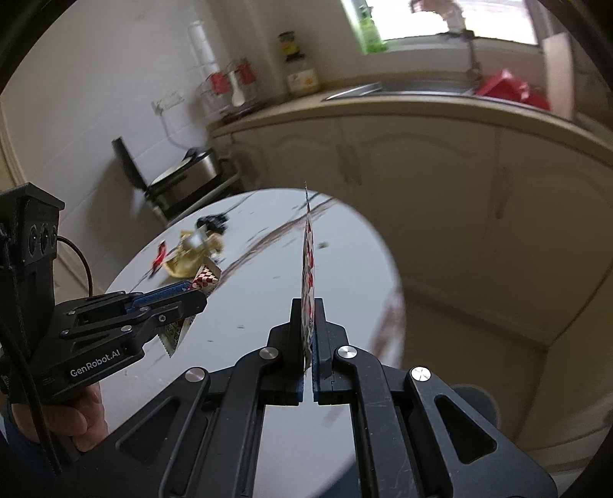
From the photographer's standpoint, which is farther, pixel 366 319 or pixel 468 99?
pixel 468 99

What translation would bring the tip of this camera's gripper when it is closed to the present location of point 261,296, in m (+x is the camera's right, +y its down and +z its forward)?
(-0.045, 0.017, 0.115)

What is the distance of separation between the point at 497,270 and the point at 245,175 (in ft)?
3.441

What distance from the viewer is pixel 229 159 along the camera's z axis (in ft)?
3.148

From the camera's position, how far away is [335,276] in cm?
23.3

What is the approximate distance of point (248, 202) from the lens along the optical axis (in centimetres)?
43.0

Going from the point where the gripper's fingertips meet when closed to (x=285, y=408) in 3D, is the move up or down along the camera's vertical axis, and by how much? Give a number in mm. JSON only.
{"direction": "down", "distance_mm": 87}

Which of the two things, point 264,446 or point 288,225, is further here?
point 288,225

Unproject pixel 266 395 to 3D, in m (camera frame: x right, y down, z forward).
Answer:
(-0.012, 0.049, 0.066)

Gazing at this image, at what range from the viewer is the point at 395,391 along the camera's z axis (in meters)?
0.062

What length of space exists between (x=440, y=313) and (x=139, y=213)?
1.434m

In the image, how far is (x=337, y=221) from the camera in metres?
0.298

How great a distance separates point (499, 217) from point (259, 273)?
53.8cm

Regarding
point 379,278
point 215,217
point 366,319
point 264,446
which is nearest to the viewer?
point 264,446

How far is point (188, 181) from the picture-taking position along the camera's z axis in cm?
84.6

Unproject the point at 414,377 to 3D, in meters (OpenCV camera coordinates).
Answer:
(0.037, 0.043, 0.062)

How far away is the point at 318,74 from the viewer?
3.236ft

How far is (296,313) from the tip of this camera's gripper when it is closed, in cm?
2.7

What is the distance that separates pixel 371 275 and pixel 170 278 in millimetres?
295

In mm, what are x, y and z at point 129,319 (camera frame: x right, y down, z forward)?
(-102, 43, 106)

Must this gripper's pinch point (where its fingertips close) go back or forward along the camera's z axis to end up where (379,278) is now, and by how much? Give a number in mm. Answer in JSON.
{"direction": "forward", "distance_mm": 83}

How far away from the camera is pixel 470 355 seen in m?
0.618

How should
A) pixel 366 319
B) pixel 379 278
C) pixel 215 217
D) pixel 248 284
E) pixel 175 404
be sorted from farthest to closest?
pixel 215 217
pixel 248 284
pixel 379 278
pixel 366 319
pixel 175 404

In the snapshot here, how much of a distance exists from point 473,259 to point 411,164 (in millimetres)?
323

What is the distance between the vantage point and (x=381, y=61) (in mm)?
762

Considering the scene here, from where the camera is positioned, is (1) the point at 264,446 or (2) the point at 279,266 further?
(2) the point at 279,266

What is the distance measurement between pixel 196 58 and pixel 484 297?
1682 mm
